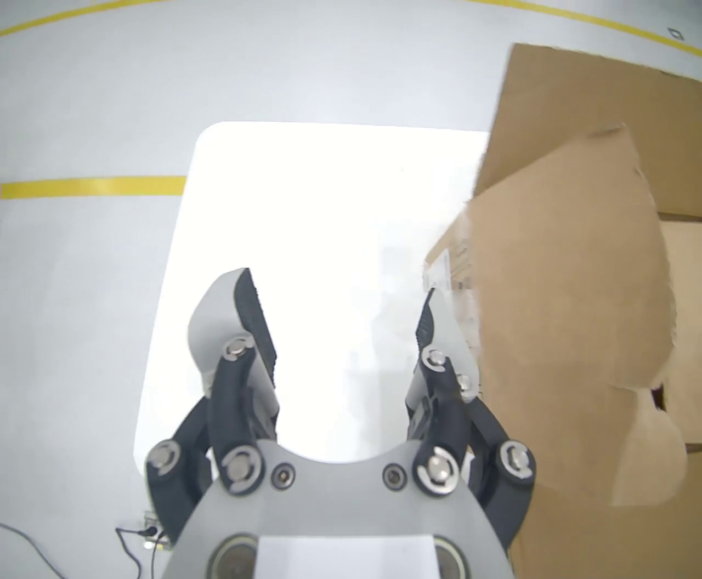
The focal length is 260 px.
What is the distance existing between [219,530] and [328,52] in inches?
71.68

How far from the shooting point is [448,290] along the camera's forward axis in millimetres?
297

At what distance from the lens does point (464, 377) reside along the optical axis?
0.09m

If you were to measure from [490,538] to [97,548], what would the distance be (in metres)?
1.47

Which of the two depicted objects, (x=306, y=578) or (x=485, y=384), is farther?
(x=485, y=384)

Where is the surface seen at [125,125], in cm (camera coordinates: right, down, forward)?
(-107.0, -81.9, 121.5)

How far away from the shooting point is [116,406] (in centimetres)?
93.4

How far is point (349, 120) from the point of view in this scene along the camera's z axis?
1.22m

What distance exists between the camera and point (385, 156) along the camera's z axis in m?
0.44

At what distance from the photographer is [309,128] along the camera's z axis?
1.498 feet

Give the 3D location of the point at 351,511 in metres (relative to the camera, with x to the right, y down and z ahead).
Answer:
(0.002, 0.047, 0.054)

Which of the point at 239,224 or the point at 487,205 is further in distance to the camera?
the point at 239,224

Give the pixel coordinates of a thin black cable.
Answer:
[132, 531]

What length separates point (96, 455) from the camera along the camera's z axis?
2.920 ft

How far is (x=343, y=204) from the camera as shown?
0.42m

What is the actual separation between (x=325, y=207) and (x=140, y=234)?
108.1 cm

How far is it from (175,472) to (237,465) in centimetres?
2.6

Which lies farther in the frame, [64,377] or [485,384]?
[64,377]
